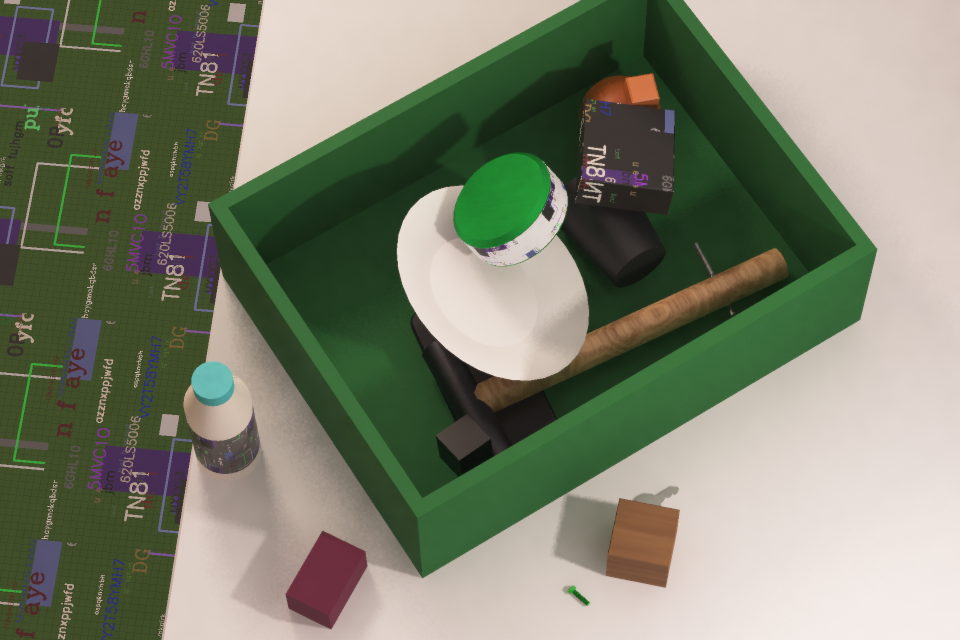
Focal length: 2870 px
The cube at (641, 91) is at a depth of 7.3 ft.
The camera sees the block at (464, 445) at a depth of 6.9 ft.
The distance between the lens and the point at (614, 636) is 7.0 ft.
Comparing the point at (44, 339) with the point at (353, 562), the nearer to the camera is the point at (353, 562).
Between the can at (510, 209) and the point at (202, 42), the object deeper in the scene is the point at (202, 42).
Measured from the camera, the point at (627, 411) is 6.9 ft away.
The depth of the point at (580, 326) is 7.2 ft.
From where the picture was taken, the point at (634, 116) is about 7.3 ft away.
